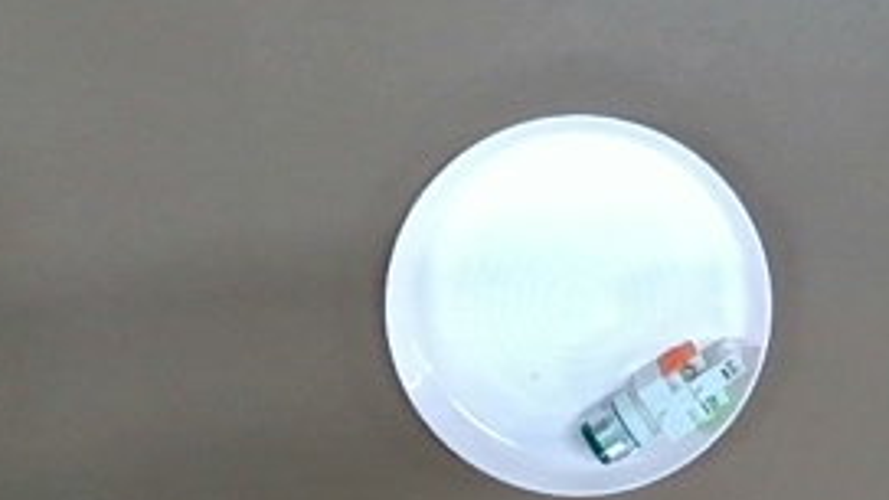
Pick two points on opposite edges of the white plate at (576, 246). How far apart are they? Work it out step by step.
Physical size ~ 18.4 cm
Edge pixels: (387, 305), (769, 305)
Size in the image = 769 - 387 = 382 px
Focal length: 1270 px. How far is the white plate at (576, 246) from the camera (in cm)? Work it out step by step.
Distance from the camera = focal length * physical size / size in the image = 1270 * 18.4 / 382 = 61.2 cm
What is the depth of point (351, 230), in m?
0.62
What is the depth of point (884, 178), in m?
0.61
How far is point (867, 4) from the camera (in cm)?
60.0
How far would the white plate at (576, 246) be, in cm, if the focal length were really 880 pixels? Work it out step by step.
Distance from the camera = focal length * physical size / size in the image = 880 * 18.4 / 382 = 42.4 cm
